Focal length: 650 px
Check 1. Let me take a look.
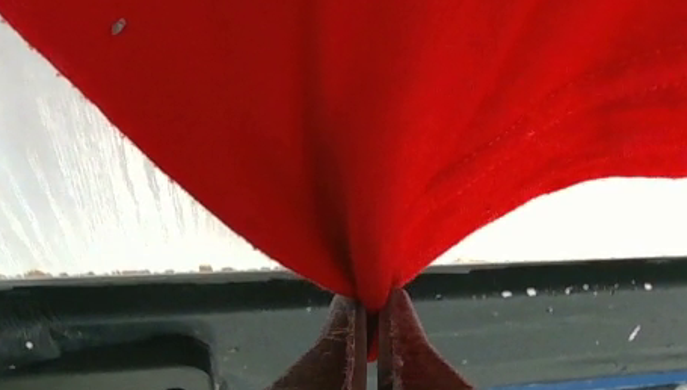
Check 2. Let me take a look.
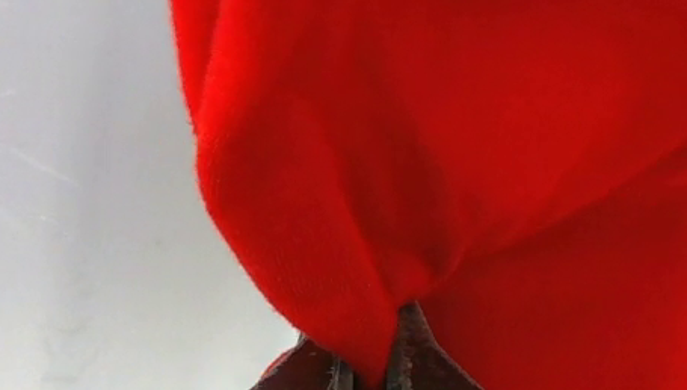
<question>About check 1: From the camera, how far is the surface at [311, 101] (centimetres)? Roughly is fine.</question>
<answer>12 cm</answer>
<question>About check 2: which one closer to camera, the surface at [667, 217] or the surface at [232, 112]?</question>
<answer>the surface at [232, 112]</answer>
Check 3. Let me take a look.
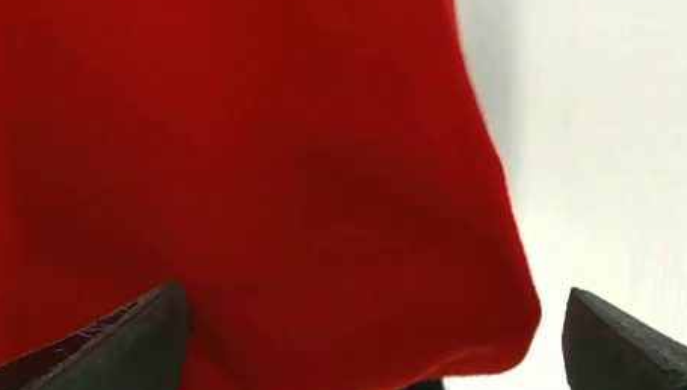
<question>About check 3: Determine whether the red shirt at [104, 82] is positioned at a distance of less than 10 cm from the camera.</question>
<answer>no</answer>
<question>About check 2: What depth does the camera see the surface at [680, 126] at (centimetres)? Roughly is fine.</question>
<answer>14 cm</answer>
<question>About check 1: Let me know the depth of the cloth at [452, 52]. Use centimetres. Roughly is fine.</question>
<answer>11 cm</answer>
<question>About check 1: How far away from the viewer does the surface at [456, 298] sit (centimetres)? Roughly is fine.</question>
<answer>18 cm</answer>
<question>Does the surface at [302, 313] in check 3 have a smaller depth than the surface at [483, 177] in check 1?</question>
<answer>no</answer>
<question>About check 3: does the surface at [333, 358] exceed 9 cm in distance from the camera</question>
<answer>yes</answer>
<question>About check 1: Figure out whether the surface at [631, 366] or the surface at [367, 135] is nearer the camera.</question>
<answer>the surface at [367, 135]</answer>
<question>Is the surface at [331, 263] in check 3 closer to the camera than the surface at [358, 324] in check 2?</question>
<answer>no</answer>
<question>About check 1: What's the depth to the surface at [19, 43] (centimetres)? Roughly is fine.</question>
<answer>11 cm</answer>
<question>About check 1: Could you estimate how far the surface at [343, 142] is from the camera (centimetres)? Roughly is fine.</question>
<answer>12 cm</answer>
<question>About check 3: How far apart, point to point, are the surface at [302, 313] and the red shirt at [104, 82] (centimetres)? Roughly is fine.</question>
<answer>8 cm</answer>
